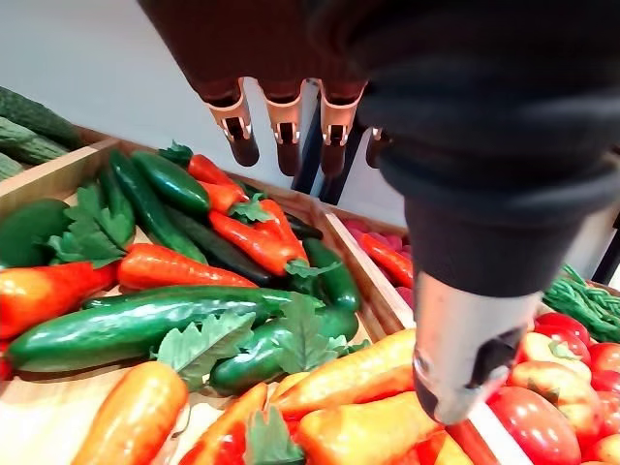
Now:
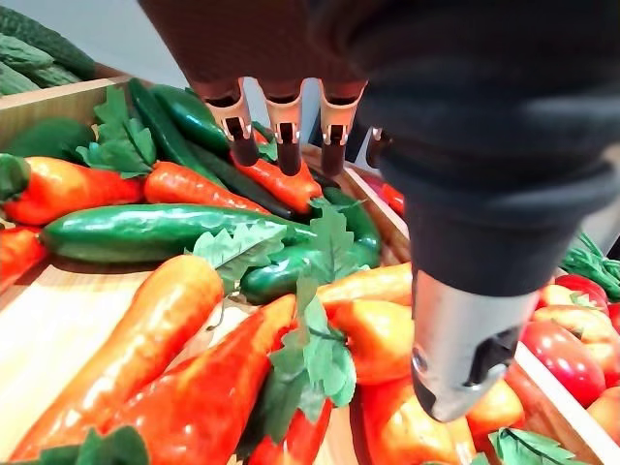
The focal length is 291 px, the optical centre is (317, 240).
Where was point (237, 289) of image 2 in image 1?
[206, 383]
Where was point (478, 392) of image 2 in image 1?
on the gripper
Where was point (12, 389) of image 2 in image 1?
out of view
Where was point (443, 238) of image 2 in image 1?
on the gripper
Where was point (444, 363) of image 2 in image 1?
on the gripper
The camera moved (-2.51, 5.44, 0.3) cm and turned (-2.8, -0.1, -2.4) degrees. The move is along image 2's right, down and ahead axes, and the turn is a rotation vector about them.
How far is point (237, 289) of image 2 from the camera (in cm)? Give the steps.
Same point in image 1: (206, 383)
Lens distortion: small
Without the rotation = (206, 383) rotated by (2.8, 0.1, 2.4) degrees = (204, 361)
Shift in y = 361 − 289 = 72 px
Pixels from centre = 361 − 240 = 121 px
Depth = (focal length × move down − pixels from centre × move ahead) / shift = (291 × 5.44 − 121 × 0.3) / 72 = (1583.04 − 36.3) / 72 = 1546.74 / 72 = 21.5 cm
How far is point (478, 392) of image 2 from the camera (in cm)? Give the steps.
Same point in image 1: it moves with the camera, so can't triangulate
Depth ≈ 7.8 cm
